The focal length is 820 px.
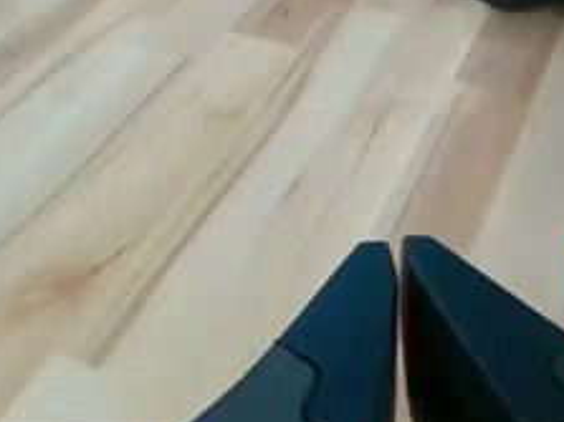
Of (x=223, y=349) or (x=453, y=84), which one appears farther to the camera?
(x=453, y=84)

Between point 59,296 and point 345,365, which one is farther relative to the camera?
point 59,296

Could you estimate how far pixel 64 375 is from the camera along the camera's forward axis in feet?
1.050

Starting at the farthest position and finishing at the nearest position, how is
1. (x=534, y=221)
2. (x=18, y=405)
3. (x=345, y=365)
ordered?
(x=534, y=221) → (x=18, y=405) → (x=345, y=365)

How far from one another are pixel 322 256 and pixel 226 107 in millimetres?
113

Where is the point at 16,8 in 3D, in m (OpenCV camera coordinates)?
(-0.162, -0.124, 0.498)

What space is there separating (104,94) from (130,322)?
0.151 meters

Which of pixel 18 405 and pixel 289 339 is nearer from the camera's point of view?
pixel 289 339

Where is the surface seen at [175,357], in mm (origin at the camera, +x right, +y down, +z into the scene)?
(-40, 55, 322)

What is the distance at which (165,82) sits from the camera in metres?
0.441

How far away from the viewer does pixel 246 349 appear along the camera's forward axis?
1.057ft

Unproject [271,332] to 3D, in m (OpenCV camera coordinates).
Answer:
(-0.004, 0.047, 0.327)

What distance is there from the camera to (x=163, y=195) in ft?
1.255

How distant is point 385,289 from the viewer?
3.47 inches

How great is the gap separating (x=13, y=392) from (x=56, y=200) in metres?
0.099

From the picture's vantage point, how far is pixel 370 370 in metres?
0.070

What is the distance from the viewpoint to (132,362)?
322 millimetres

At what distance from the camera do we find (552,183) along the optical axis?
1.229 feet

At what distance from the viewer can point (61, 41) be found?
18.60 inches

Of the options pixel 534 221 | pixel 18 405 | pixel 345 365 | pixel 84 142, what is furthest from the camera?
pixel 84 142

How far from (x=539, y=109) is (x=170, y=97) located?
0.629 feet

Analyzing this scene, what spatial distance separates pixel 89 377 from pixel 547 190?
0.213 metres

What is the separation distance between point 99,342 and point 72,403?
0.088 feet
